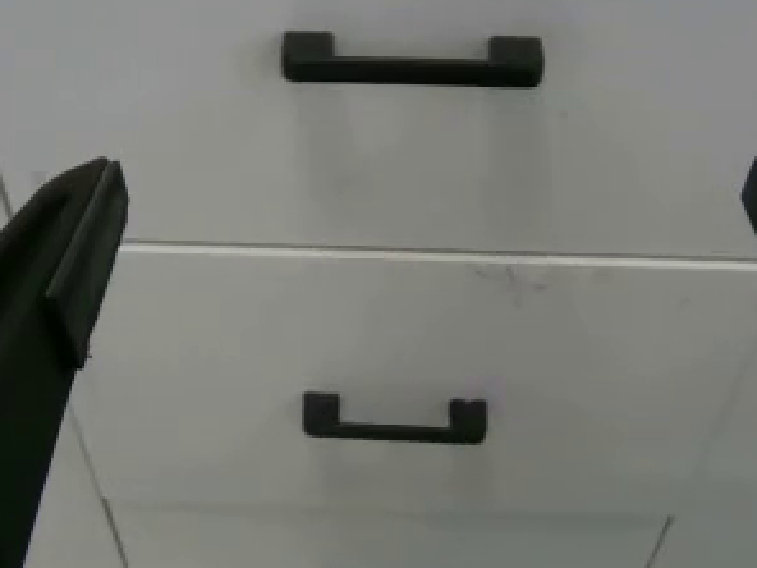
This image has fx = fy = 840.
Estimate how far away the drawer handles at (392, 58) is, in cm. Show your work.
Actual size ~ 9.6 cm
Endpoints: (280, 56), (543, 62)
Size in the image = sqrt((543 - 280)**2 + (62 - 56)**2) = 263 px
Depth = focal length * actual size / size in the image = 840 * 9.6 / 263 = 30.7 cm
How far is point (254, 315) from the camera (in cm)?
41.3
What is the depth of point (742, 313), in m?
0.411
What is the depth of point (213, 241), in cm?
38.5
